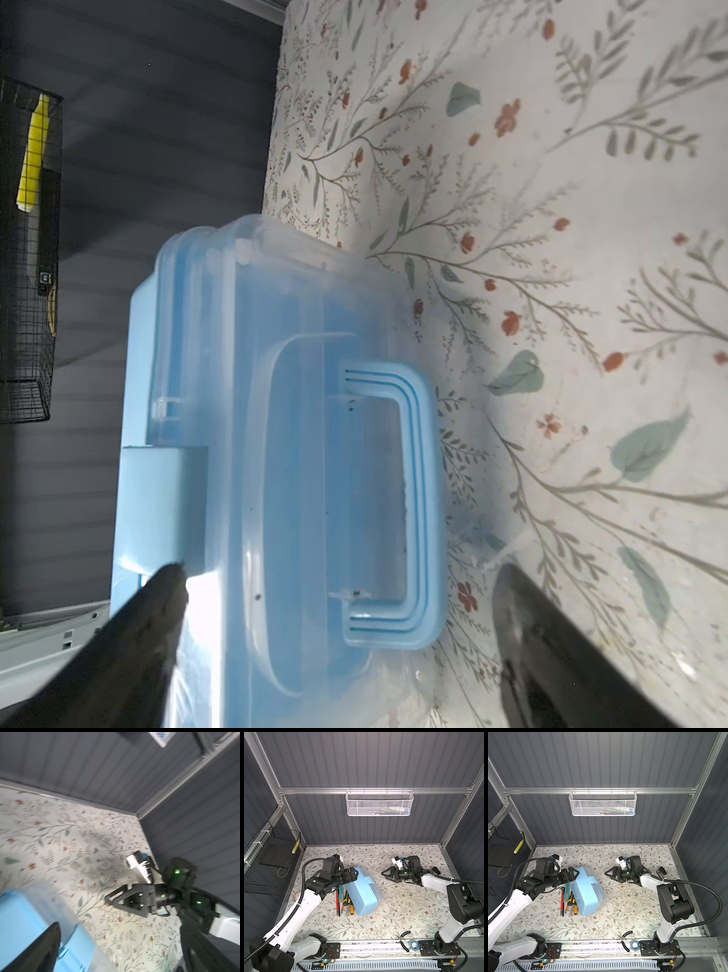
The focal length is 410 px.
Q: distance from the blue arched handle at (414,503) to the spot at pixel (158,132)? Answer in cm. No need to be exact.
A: 66 cm
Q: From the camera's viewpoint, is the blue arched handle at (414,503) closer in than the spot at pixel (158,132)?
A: Yes
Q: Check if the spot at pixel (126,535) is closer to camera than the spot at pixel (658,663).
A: No
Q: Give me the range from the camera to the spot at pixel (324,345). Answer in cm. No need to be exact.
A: 20 cm
